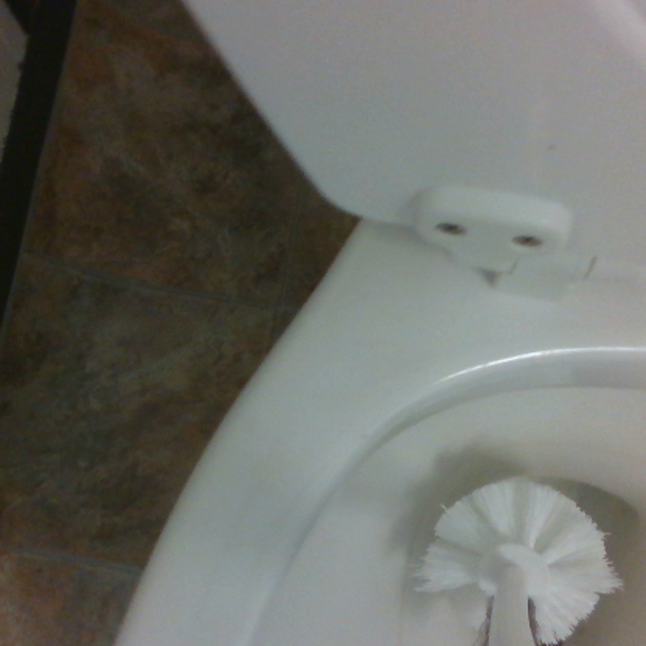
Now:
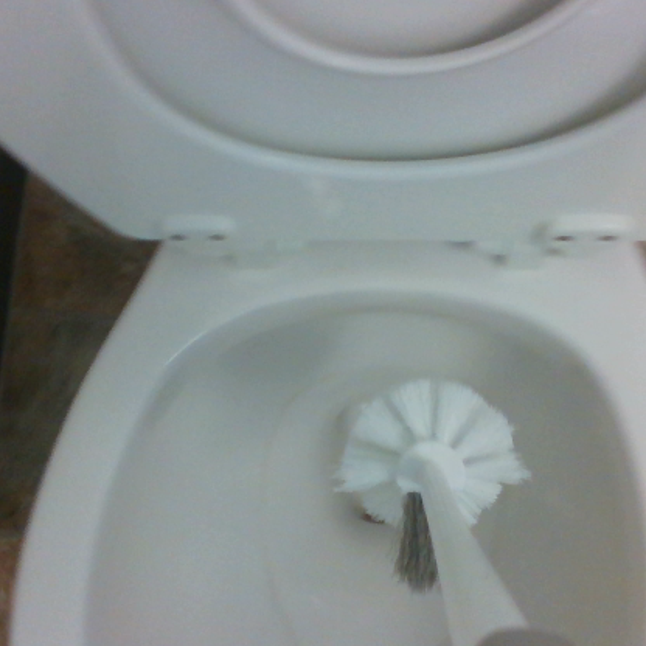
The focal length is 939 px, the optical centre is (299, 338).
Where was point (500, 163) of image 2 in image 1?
out of view
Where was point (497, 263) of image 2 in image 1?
out of view
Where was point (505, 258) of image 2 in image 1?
out of view
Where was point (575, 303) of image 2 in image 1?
out of view
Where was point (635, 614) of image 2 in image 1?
out of view
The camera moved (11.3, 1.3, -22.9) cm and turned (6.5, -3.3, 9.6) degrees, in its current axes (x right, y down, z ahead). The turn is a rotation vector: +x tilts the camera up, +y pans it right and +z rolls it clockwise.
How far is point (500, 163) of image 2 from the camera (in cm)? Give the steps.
Same point in image 1: out of view, so can't triangulate
Estimated depth ~ 38.0 cm
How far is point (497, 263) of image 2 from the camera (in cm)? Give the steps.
Same point in image 1: out of view, so can't triangulate
Estimated depth ~ 48.9 cm
